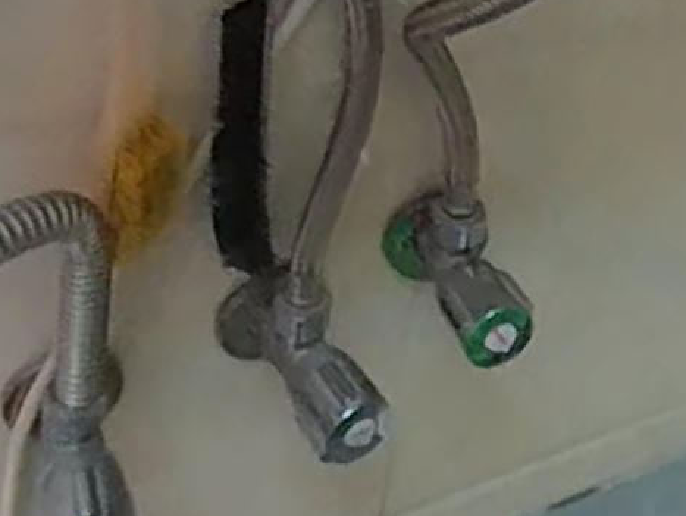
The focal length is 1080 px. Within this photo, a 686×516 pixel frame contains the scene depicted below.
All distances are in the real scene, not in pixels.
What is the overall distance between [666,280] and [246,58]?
1.115 ft

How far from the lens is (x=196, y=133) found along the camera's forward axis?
399 millimetres

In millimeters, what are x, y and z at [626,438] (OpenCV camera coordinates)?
(187, 119, 711)

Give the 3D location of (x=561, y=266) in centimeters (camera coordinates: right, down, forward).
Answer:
(11.4, 0.5, 55.9)

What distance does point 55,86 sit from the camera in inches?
14.68

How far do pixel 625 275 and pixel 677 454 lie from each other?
212 mm

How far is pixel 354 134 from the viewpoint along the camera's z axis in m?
0.41

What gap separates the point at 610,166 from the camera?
531 mm

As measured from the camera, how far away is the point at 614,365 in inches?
25.65

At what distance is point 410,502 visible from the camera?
0.64 meters

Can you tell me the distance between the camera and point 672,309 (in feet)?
2.10

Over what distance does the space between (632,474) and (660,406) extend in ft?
0.20

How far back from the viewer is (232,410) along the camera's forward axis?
0.49 m

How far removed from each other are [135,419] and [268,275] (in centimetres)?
8.4

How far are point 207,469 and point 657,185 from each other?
0.879ft

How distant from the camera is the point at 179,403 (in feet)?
1.58

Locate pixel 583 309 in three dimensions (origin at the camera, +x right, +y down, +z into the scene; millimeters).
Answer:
(134, 29, 598)

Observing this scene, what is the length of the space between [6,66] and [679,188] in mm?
364
